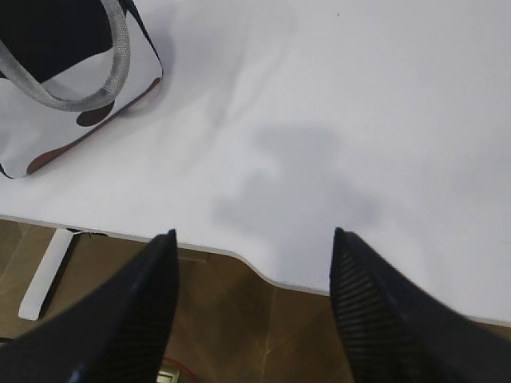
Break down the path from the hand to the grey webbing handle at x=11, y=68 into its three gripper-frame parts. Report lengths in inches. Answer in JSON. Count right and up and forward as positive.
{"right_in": -7.9, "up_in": 0.7, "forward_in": 9.9}
